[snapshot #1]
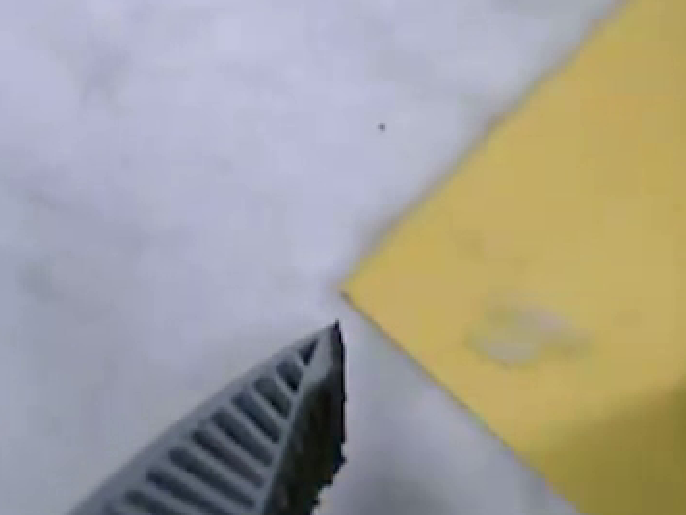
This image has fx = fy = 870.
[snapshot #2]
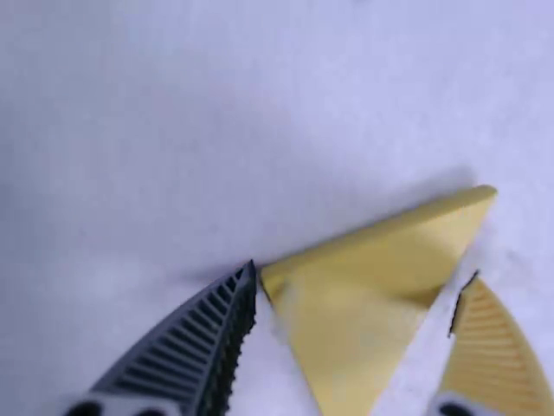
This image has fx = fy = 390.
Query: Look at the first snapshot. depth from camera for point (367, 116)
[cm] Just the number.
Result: 11.9
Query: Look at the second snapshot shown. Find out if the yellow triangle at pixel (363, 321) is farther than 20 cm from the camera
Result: nope
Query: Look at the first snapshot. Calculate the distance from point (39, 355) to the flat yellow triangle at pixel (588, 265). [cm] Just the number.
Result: 8.8
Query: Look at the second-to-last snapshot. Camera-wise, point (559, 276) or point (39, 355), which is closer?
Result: point (559, 276)
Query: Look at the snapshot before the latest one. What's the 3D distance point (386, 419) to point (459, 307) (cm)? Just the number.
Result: 2.4
